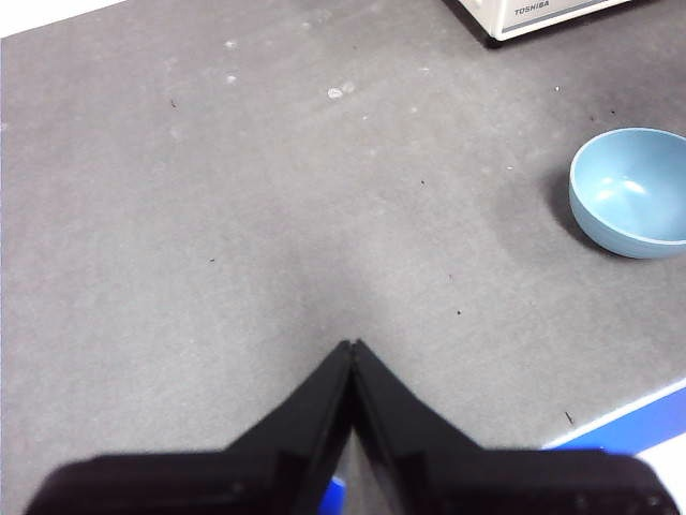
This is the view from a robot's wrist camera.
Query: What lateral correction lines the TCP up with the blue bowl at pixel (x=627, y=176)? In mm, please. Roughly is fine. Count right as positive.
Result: 249
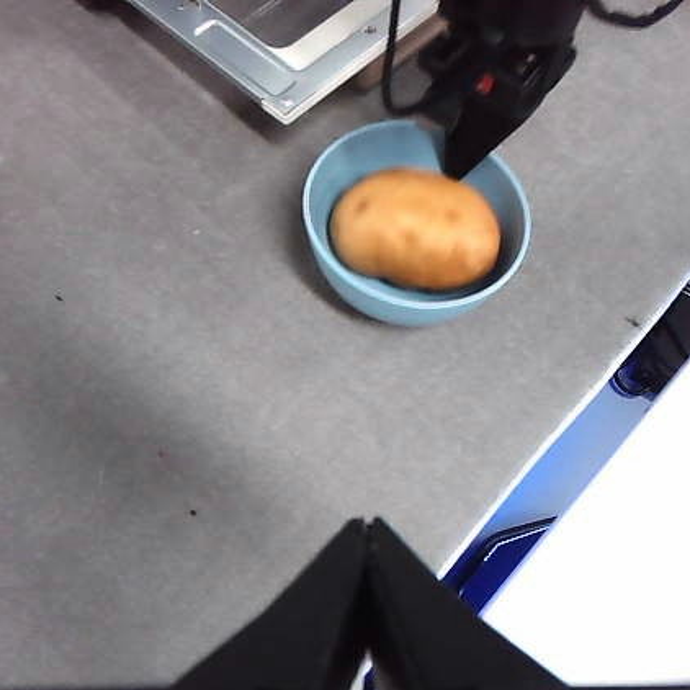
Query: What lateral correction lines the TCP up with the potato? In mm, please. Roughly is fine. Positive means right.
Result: 22
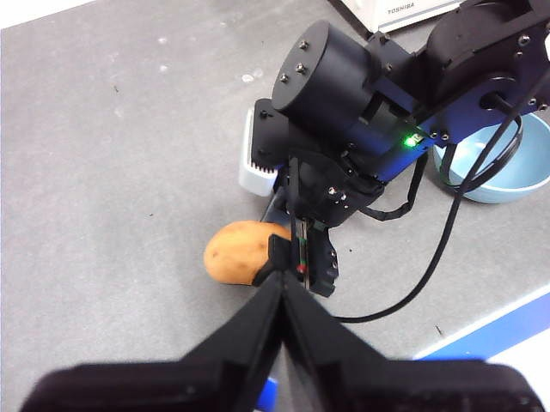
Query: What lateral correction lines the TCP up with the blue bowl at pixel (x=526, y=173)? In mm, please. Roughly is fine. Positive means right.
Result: 255
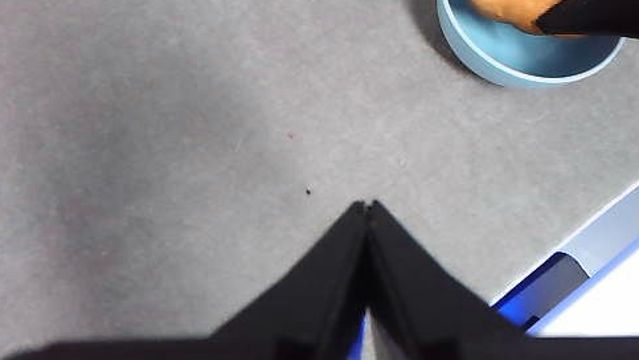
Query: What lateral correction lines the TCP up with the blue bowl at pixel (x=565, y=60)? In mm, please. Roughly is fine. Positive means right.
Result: 124
